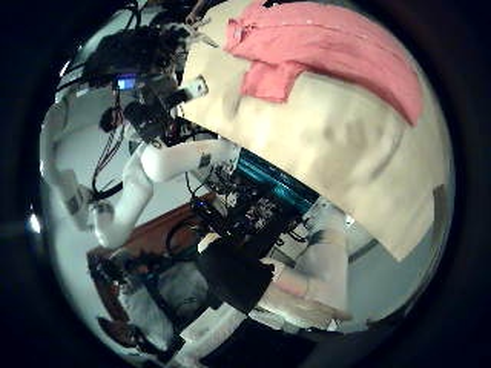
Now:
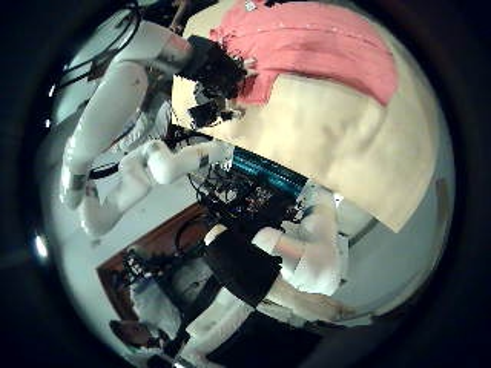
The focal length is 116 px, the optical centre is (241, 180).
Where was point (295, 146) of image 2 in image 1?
[310, 156]
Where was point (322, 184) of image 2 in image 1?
[335, 204]
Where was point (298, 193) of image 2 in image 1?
[306, 210]
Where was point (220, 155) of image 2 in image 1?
[223, 156]
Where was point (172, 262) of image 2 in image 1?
[161, 263]
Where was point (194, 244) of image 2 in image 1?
[185, 246]
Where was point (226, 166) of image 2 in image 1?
[229, 168]
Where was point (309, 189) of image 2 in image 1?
[319, 207]
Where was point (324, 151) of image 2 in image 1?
[342, 165]
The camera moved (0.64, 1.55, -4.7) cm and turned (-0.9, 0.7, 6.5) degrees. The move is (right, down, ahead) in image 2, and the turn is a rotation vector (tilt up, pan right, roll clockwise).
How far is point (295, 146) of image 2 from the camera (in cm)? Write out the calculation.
Match in image 1: (310, 156)
Lens distortion: too large to triangulate
Estimated depth ≈ 30.7 cm
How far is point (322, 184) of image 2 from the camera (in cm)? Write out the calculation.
Match in image 1: (335, 204)
Lens distortion: too large to triangulate
Estimated depth ≈ 30.0 cm
